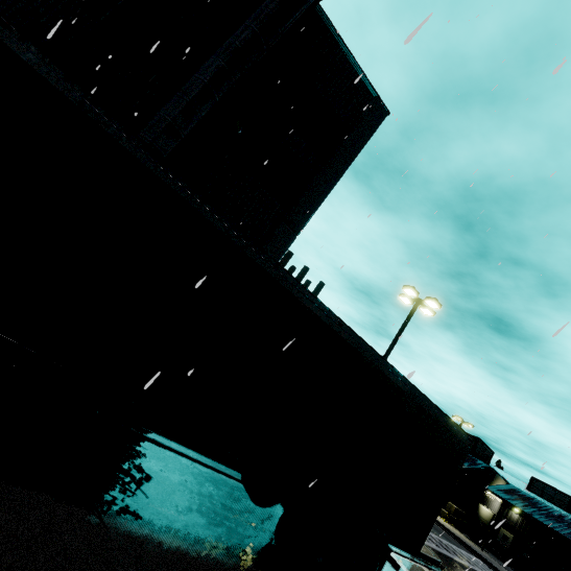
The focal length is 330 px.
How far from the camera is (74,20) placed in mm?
9530

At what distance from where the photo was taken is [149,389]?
14.8 feet

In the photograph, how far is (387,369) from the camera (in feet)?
20.5

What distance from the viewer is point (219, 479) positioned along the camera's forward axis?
754 centimetres

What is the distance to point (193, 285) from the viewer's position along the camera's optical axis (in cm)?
469

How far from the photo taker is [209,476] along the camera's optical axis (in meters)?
7.35

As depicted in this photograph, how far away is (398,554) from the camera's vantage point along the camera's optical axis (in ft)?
36.0

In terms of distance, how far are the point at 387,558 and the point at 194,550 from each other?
4941 mm

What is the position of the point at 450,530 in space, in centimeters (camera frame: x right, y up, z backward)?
(1380, -2054, -2637)

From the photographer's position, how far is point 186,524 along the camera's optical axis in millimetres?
5142

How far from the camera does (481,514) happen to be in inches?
1531

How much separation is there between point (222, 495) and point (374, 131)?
15.1 meters

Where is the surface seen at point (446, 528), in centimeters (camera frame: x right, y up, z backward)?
(1358, -2057, -2666)

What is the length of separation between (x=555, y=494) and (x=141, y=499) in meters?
55.4

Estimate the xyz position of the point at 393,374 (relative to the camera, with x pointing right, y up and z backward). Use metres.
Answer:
(2.10, -1.74, -6.31)
